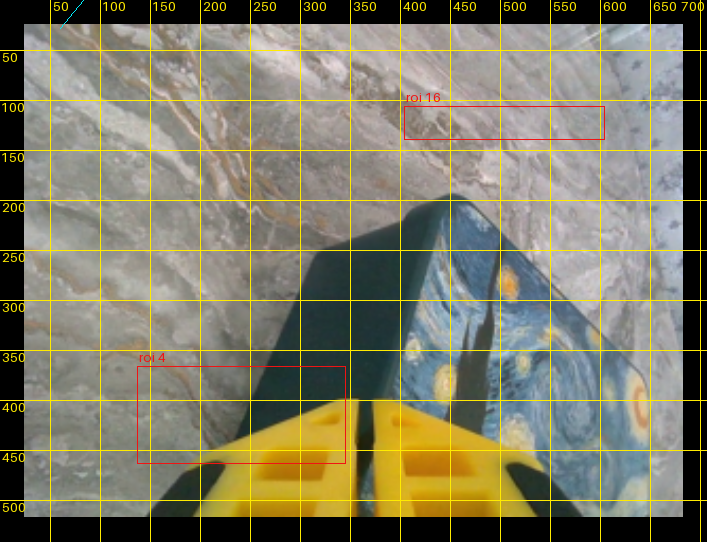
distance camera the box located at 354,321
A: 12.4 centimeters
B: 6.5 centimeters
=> A
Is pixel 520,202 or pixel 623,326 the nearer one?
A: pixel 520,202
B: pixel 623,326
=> A
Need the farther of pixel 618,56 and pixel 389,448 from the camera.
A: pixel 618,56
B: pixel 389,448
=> A
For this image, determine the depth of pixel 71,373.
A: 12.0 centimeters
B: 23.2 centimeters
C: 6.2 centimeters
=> A
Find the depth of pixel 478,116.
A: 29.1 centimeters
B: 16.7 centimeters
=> A
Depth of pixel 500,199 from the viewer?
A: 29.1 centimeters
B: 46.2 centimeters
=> A
